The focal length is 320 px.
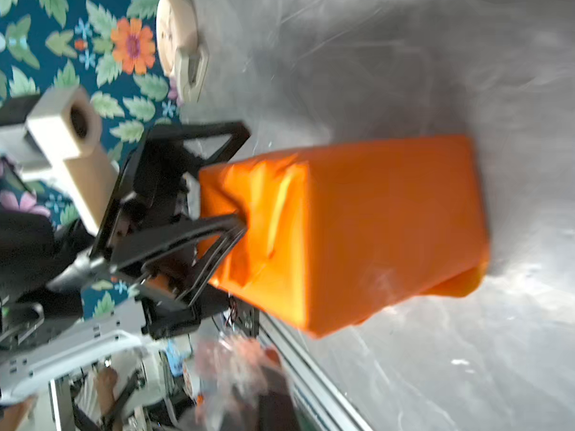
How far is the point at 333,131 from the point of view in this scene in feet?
0.99

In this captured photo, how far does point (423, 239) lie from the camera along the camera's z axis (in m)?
0.17

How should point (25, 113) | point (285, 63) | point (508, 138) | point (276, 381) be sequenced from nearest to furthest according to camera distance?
point (276, 381), point (25, 113), point (508, 138), point (285, 63)

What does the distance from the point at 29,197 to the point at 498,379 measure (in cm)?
81.4

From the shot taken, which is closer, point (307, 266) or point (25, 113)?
point (307, 266)

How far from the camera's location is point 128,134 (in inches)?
27.92

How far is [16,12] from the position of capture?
51.7cm

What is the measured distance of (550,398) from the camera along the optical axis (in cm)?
20.5

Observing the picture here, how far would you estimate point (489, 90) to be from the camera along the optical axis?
0.632 ft

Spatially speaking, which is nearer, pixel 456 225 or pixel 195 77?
pixel 456 225

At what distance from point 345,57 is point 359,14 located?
1.23 inches

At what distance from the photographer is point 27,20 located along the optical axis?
530mm

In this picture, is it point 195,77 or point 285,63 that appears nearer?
point 285,63

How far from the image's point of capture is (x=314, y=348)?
1.289ft

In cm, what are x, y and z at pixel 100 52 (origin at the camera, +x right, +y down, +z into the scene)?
(-40.2, -32.6, 61.8)

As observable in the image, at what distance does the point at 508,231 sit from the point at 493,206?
15mm

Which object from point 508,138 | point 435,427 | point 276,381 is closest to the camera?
point 276,381

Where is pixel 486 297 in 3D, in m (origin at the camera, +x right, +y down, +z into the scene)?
(0.122, 0.047, 0.220)

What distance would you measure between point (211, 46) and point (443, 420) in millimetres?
511

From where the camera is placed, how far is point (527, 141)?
18.4cm

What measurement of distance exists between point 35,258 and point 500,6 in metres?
0.33

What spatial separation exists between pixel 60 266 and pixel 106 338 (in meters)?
0.25

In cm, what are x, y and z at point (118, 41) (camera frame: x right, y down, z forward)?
(-36.8, -35.4, 62.9)
